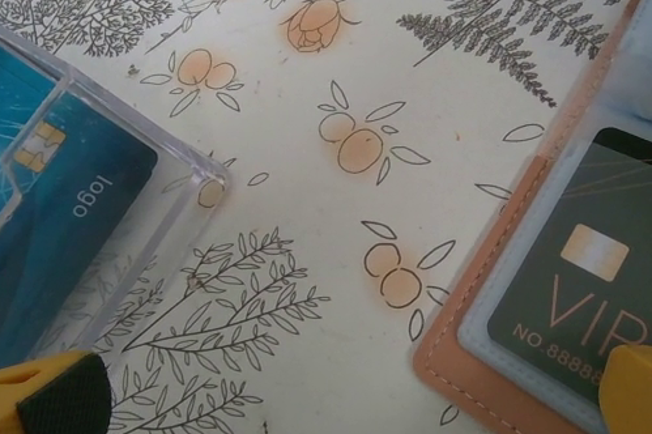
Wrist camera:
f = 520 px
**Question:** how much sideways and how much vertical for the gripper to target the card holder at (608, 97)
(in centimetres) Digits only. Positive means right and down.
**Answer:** (6.0, -3.8)

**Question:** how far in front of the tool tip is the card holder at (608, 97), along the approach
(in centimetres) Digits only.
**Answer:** 4.9

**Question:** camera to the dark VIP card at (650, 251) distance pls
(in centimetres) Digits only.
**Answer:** 10.2

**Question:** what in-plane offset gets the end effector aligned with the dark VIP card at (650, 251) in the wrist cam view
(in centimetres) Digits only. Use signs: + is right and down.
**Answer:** (5.9, -1.6)

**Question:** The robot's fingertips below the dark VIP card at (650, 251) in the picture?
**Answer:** yes

